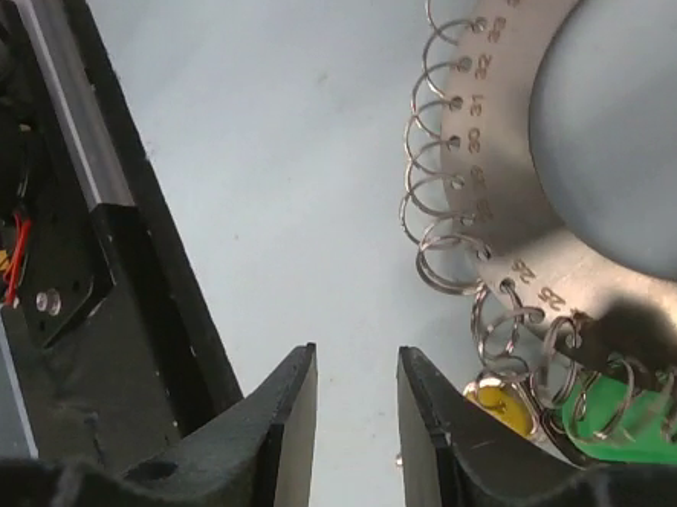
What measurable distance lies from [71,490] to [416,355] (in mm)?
105

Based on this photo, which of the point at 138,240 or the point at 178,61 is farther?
the point at 138,240

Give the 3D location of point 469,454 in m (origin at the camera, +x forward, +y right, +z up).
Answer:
(0.079, 0.018, -0.027)

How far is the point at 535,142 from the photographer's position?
17.6cm

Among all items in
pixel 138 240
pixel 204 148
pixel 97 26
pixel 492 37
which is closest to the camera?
pixel 492 37

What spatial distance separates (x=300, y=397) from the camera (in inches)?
4.28

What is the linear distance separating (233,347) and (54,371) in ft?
0.45

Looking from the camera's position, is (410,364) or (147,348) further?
(147,348)

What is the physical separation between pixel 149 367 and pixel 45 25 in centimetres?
20.7

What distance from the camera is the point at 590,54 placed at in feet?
0.55

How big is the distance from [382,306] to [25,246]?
0.739 feet

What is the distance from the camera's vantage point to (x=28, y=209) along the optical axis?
32.7 centimetres

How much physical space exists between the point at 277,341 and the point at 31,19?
252 millimetres

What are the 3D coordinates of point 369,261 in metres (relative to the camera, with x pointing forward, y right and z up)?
(0.206, 0.011, -0.003)

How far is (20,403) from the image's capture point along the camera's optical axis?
1.139ft

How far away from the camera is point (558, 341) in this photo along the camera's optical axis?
16.4 centimetres

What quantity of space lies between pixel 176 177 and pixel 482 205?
147 mm

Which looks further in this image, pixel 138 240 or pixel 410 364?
pixel 138 240

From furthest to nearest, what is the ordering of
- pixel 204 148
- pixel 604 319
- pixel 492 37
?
pixel 204 148 > pixel 492 37 > pixel 604 319

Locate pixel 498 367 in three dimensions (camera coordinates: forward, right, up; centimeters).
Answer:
(17.6, 4.8, -3.4)

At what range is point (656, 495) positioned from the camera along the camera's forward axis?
32mm

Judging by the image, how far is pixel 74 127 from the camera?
320 mm

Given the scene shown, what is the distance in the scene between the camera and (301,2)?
0.23 meters
